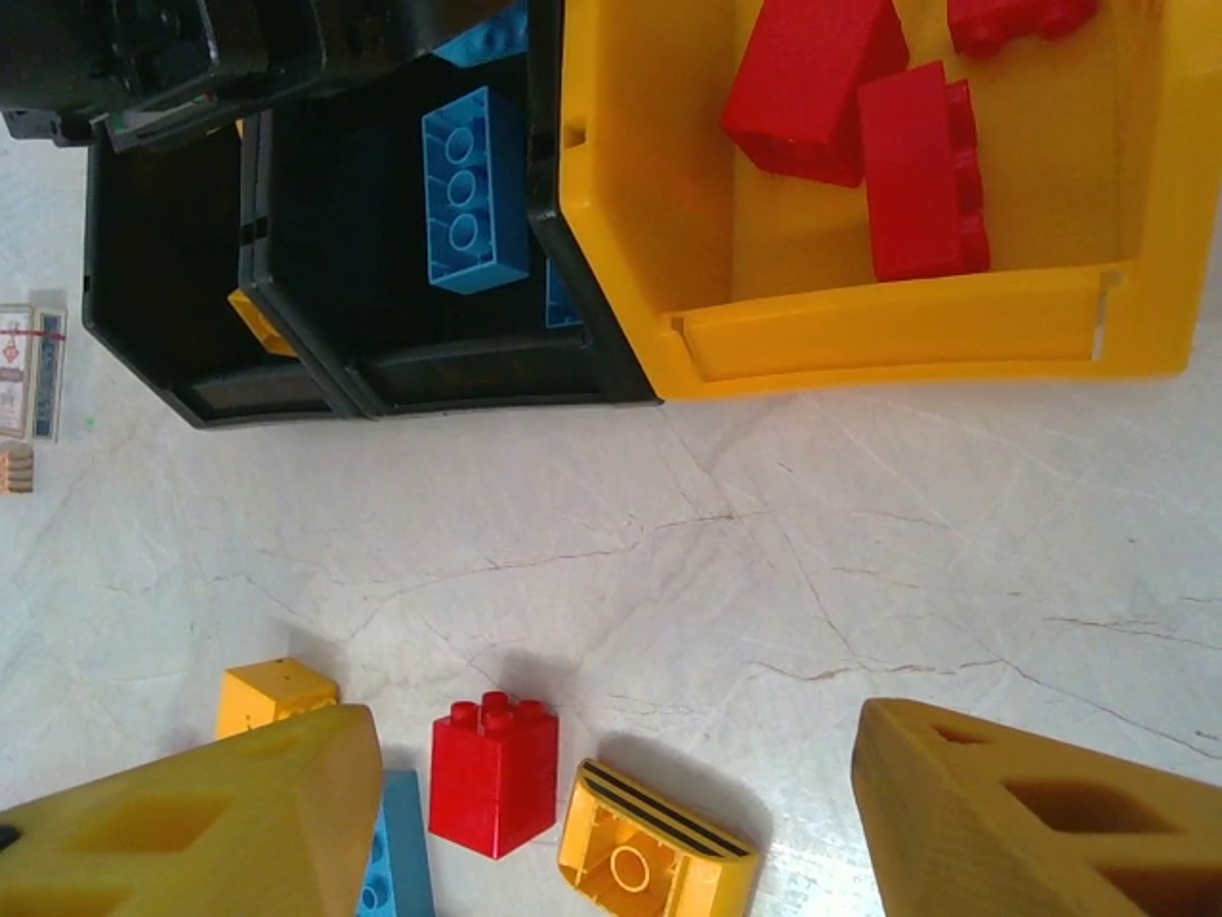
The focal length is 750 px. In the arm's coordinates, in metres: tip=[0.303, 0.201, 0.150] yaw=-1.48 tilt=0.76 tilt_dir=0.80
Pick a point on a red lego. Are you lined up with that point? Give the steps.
Red lego: pixel (493, 746)
Going straight down, the gripper lands at: (871, 623)
Error right in the image ≈ -0.112 m
Error up in the image ≈ -0.042 m
Image right, in the arm's axes = (cos(yaw), sin(yaw)) = (cos(-1.48), sin(-1.48)) = (0.091, -0.996)
Image up, in the arm's axes = (-sin(yaw), cos(yaw)) = (0.996, 0.091)
Move = error right × image right + error up × image up = -0.112 × (0.091, -0.996) + (-0.042) × (0.996, 0.091) = (-0.052, 0.108) m
Target = tip + move = (0.303, 0.201) + (-0.052, 0.108) = (0.251, 0.309) m
Length of the move = √((-0.052)² + 0.108²) = 0.120 m
Lined up (within 0.02 m)? 0.120 ≥ 0.02, so no
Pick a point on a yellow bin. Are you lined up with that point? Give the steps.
Yellow bin: pixel (732, 268)
Going straight down, the gripper lands at: (871, 623)
Error right in the image ≈ -0.032 m
Error up in the image ≈ 0.103 m
Image right, in the arm's axes = (cos(yaw), sin(yaw)) = (cos(-1.48), sin(-1.48)) = (0.091, -0.996)
Image up, in the arm's axes = (-sin(yaw), cos(yaw)) = (0.996, 0.091)
Move = error right × image right + error up × image up = -0.032 × (0.091, -0.996) + 0.103 × (0.996, 0.091) = (0.100, 0.041) m
Target = tip + move = (0.303, 0.201) + (0.100, 0.041) = (0.403, 0.242) m
Length of the move = √(0.100² + 0.041²) = 0.108 m
Lined up (within 0.02 m)? 0.108 ≥ 0.02, so no
